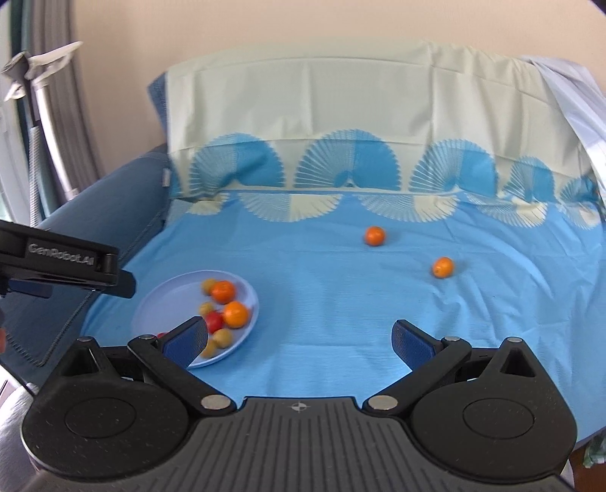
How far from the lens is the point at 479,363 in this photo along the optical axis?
0.245 feet

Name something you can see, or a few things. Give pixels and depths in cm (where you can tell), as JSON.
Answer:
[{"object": "pale blue plate", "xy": [167, 299], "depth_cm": 42.2}, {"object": "grey stand", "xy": [30, 94]}]

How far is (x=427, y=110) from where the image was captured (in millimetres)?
595

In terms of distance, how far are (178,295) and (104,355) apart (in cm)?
38.9

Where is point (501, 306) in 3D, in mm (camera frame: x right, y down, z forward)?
(313, 81, 357)

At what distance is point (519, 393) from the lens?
1.92 inches

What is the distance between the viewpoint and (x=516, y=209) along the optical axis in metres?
0.572

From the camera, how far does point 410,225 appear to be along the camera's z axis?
0.565 m

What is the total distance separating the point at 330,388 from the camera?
0.298 m

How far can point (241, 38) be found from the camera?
2.086 feet

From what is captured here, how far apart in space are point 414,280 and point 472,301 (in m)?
0.103

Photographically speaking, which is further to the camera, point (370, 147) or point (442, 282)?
point (370, 147)

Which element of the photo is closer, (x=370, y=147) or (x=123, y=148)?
(x=370, y=147)

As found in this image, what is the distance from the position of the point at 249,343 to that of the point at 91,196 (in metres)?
0.464

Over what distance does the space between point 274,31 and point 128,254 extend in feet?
2.297

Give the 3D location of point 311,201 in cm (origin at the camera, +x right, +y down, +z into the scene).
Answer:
(2.5, -12.5, 66.9)

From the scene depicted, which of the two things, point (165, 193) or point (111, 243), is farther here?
point (165, 193)

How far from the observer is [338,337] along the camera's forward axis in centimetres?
36.2
